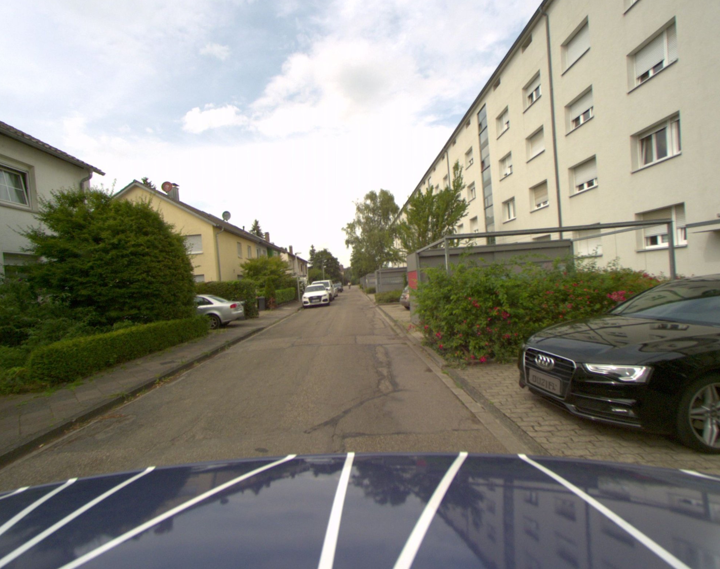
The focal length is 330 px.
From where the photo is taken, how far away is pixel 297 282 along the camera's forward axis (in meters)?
30.4

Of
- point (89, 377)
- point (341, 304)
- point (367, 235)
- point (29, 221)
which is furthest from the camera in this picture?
point (367, 235)

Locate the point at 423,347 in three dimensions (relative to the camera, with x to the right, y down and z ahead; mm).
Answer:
(1507, 1500, 7996)

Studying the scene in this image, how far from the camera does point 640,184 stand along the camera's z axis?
11.8 m

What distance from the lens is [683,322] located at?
175 inches

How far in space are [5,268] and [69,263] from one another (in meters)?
2.90

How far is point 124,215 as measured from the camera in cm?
843

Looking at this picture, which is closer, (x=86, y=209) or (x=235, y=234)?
(x=86, y=209)

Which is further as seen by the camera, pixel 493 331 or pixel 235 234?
pixel 235 234

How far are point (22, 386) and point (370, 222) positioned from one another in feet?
160

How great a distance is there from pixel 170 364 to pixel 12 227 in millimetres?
6214

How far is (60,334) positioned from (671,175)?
17121 millimetres

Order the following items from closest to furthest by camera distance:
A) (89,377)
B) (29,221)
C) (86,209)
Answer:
(89,377), (86,209), (29,221)

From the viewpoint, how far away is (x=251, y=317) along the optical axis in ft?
54.5

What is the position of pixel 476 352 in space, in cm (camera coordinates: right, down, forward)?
(199, 118, 579)

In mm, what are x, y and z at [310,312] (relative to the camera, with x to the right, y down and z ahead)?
(-3051, 1697, 19938)

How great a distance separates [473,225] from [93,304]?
1040 inches

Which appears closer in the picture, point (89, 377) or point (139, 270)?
point (89, 377)

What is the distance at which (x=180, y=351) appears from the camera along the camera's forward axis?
9.09m

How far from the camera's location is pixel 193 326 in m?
10.2

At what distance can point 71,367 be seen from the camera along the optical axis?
18.9 ft

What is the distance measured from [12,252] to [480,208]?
1022 inches

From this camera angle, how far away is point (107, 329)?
851 centimetres
